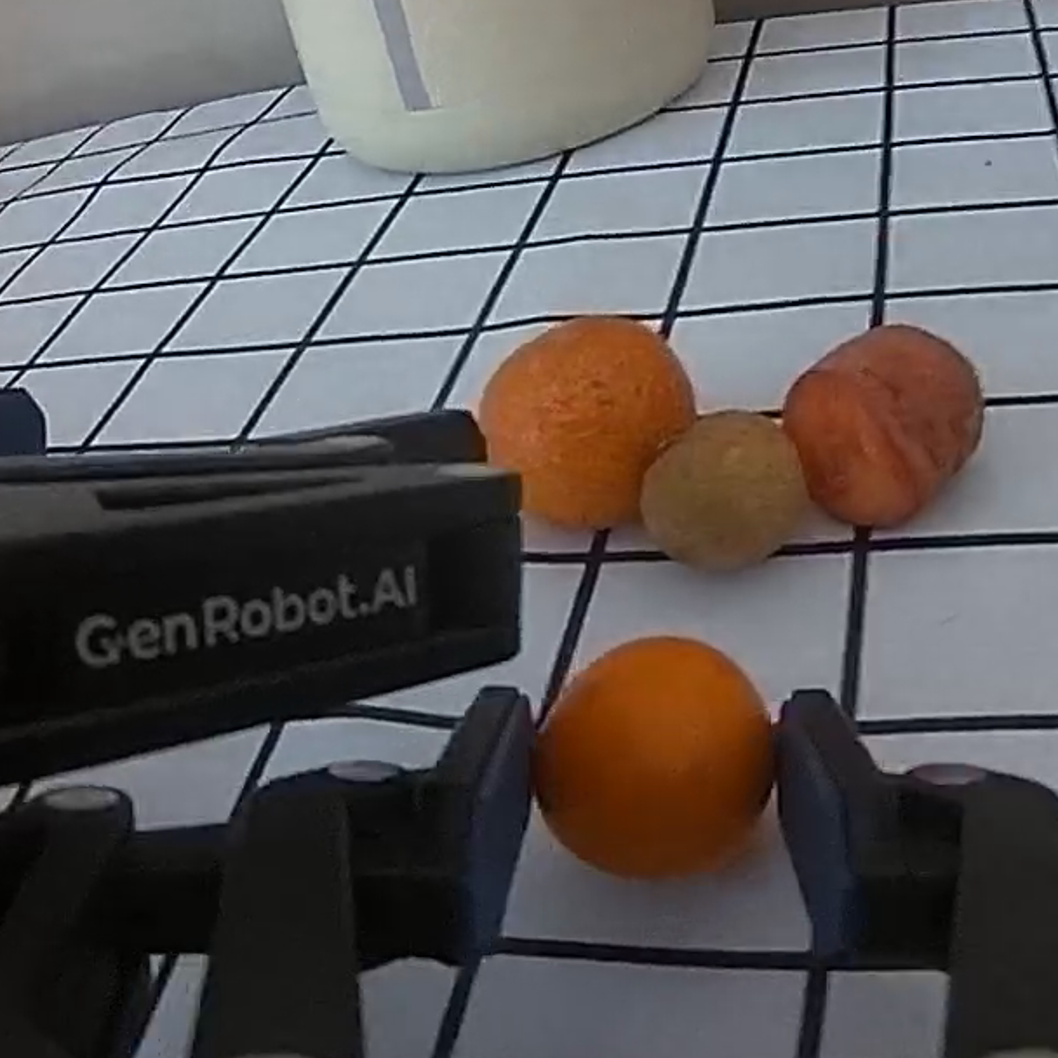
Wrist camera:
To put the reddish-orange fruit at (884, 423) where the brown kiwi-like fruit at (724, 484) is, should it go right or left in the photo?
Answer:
left
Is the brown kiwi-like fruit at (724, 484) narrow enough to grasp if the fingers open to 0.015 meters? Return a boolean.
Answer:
false
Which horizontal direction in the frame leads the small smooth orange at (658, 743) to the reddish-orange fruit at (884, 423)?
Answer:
right
